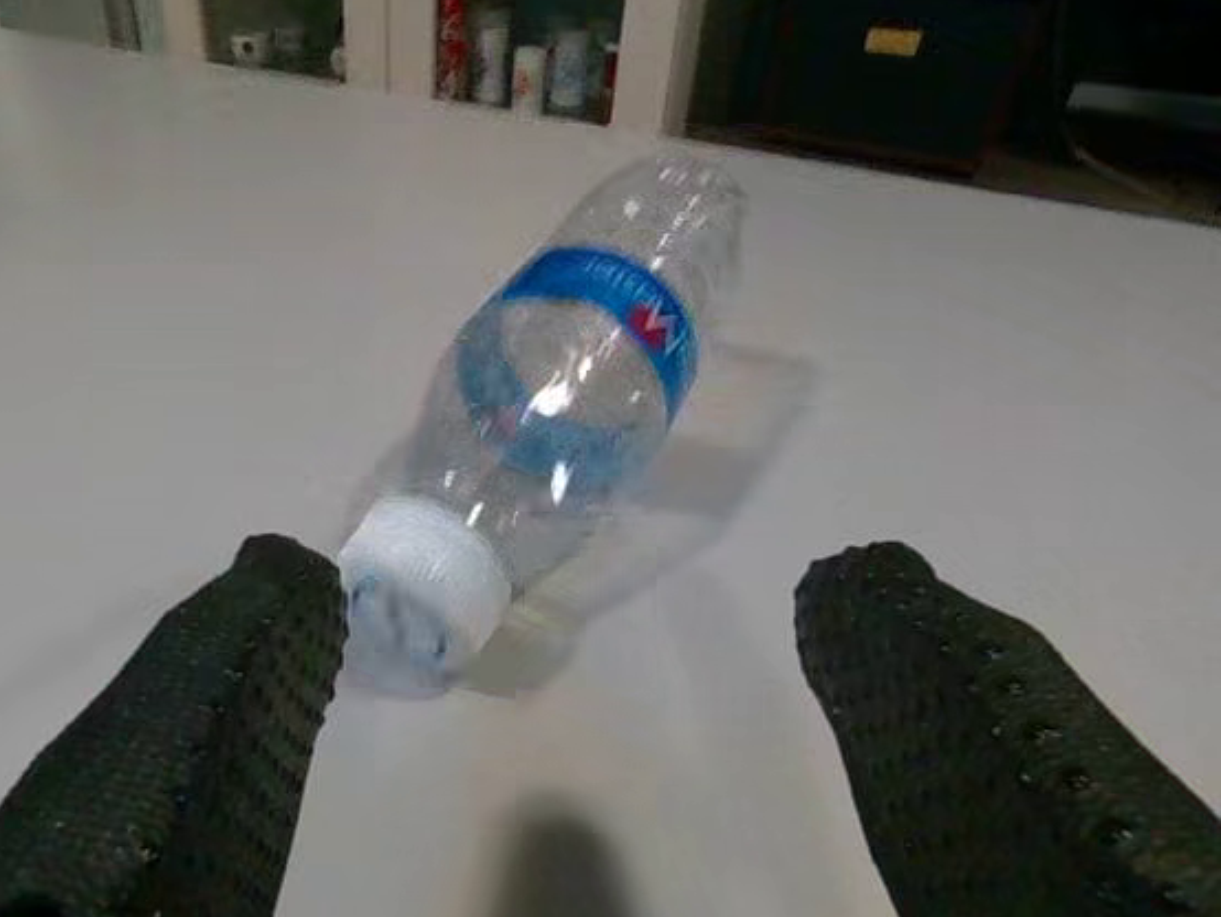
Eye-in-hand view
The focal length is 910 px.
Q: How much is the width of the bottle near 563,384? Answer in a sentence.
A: The span of the bottle near 563,384 from edge to edge is 0.047 m.
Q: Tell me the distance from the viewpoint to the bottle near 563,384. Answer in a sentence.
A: Measured from the camera, the bottle near 563,384 is 0.175 m away.
